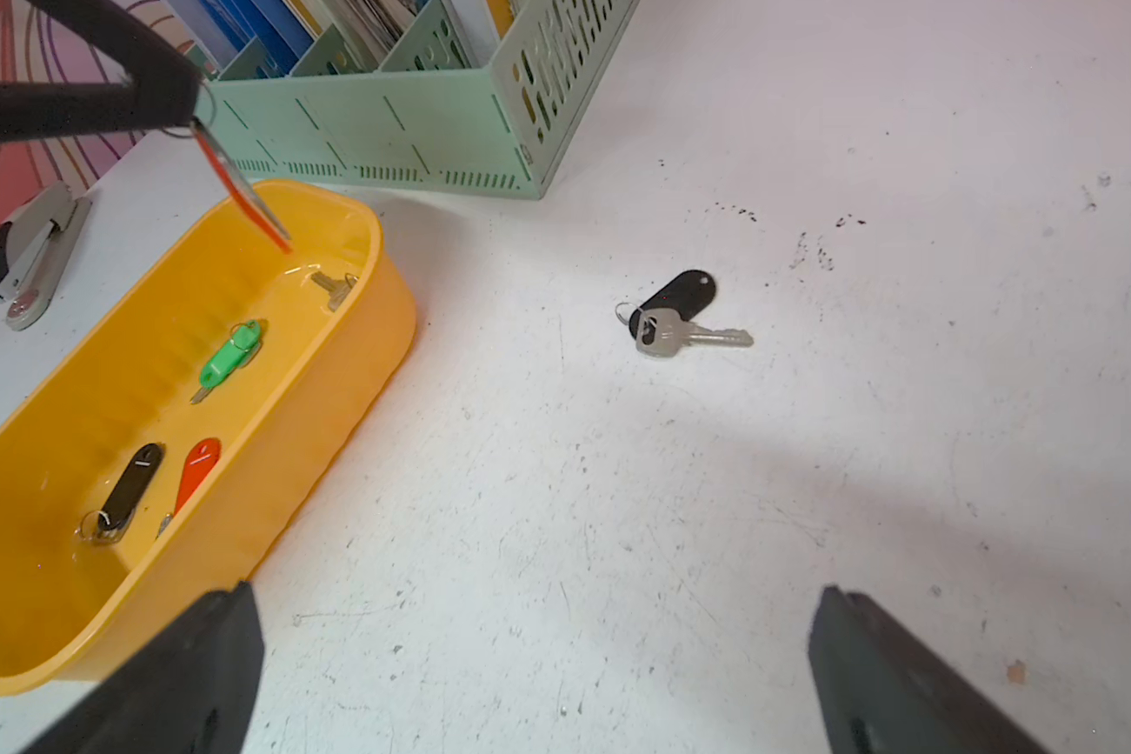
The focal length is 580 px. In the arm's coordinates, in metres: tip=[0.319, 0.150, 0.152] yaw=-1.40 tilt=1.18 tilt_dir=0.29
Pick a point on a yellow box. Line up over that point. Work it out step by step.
Yellow box: at (335, 397)
Going straight down, the gripper lands at: (666, 733)
Error right in the picture ≈ -0.144 m
Error up in the picture ≈ 0.129 m
Picture right, in the arm's axes = (cos(yaw), sin(yaw)) = (cos(-1.40), sin(-1.40)) = (0.170, -0.985)
Picture up, in the arm's axes = (-sin(yaw), cos(yaw)) = (0.985, 0.170)
Move = error right × picture right + error up × picture up = -0.144 × (0.170, -0.985) + 0.129 × (0.985, 0.170) = (0.103, 0.164) m
New position = tip + move = (0.319, 0.150) + (0.103, 0.164) = (0.422, 0.314) m
Distance to move = √(0.103² + 0.164²) = 0.194 m
Lined up to begin with (within 0.02 m)? 0.194 ≥ 0.02, so no
